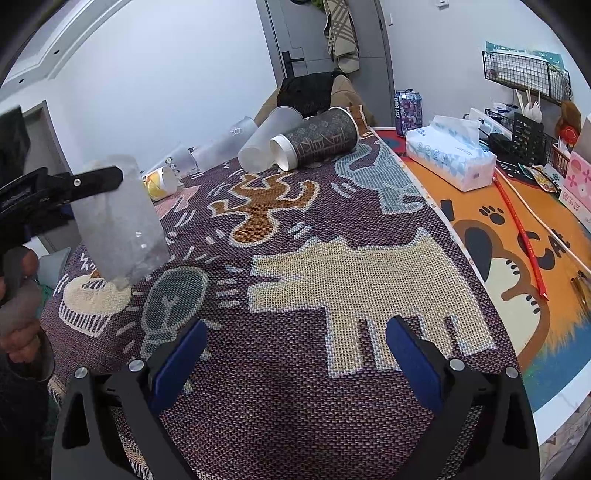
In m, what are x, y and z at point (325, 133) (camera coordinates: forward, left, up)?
(0.326, -0.049, 0.192)

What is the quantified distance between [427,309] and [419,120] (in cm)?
44.9

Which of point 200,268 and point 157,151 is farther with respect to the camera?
point 157,151

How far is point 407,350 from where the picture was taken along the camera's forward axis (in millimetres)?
86

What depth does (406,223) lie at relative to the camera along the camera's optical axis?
216 mm

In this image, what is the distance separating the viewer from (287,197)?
298 millimetres

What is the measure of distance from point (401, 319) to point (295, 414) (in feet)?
0.286

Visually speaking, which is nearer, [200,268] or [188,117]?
[200,268]

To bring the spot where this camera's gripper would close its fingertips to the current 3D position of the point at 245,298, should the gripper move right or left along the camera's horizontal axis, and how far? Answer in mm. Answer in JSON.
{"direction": "left", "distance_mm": 44}

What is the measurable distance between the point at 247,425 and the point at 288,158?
335 mm

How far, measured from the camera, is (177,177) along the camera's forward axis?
466 millimetres

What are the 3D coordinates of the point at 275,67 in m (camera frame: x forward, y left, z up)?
(1.262, 0.146, 1.382)

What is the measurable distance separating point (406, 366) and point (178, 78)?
2121mm

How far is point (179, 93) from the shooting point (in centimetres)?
134.0

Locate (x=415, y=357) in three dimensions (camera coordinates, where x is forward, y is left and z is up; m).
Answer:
(0.078, -0.050, -0.043)

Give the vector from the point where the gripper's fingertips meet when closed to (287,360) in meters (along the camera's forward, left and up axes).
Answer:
(0.015, 0.007, -0.038)

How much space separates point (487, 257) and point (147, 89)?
2308 millimetres

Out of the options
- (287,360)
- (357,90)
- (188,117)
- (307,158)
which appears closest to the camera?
(287,360)

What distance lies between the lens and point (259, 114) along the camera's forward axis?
0.987m

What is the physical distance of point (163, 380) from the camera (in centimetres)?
6.2

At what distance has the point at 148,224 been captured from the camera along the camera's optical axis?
152mm

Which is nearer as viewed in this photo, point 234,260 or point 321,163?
point 234,260

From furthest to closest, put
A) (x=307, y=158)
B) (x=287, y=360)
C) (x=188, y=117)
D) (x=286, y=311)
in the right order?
1. (x=188, y=117)
2. (x=307, y=158)
3. (x=286, y=311)
4. (x=287, y=360)

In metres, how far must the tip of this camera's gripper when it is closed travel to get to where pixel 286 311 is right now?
0.046

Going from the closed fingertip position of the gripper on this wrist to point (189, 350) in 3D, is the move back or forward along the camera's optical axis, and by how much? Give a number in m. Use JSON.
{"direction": "back", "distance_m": 0.042}

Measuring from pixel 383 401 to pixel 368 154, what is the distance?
0.377 meters

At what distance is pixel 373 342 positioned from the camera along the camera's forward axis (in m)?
0.141
